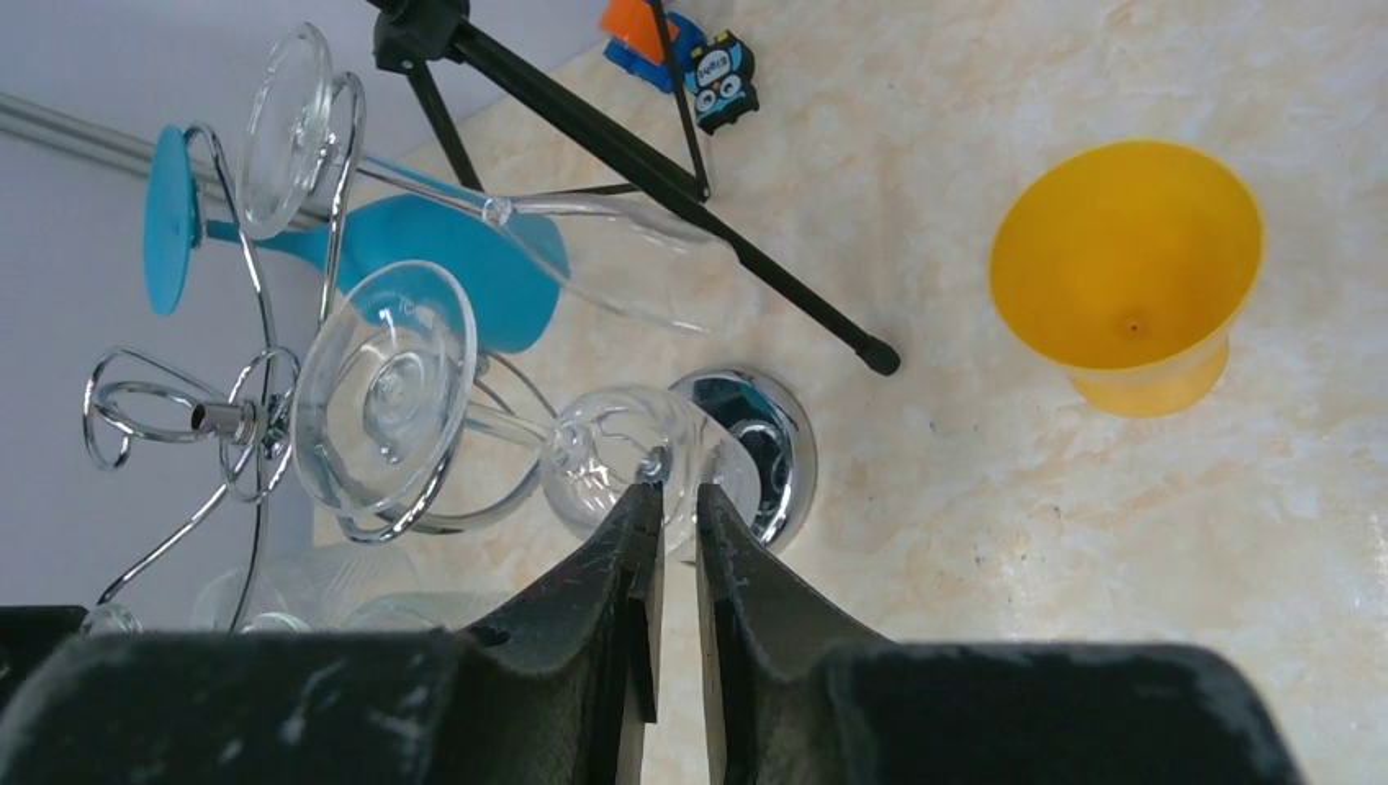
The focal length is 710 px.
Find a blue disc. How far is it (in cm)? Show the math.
Pixel: (171, 197)
Endpoints: (164, 315), (176, 127)
Apparent span = √((176 - 164)² + (315 - 127)²) = 188 px
True span ≈ 7.1 cm
Distance = focal length · true span / apparent span = 710 · 7.1 / 188 = 26.8 cm
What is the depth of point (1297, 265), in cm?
34.4
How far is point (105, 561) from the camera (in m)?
0.704
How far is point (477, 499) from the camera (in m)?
0.666
